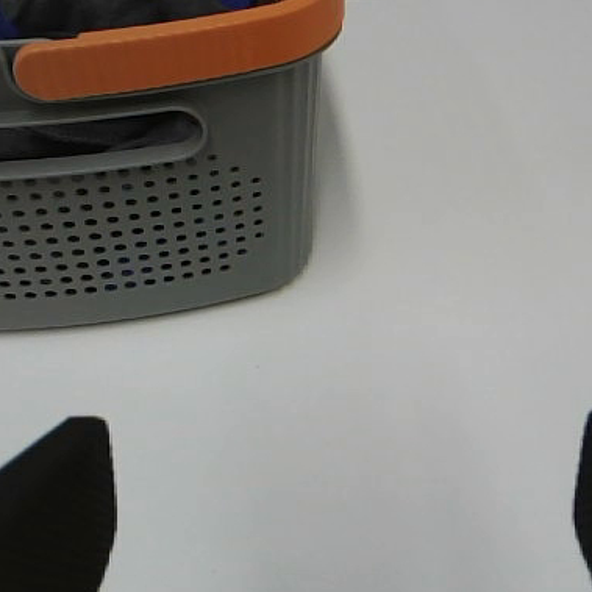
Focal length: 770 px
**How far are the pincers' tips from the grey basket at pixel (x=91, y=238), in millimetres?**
297

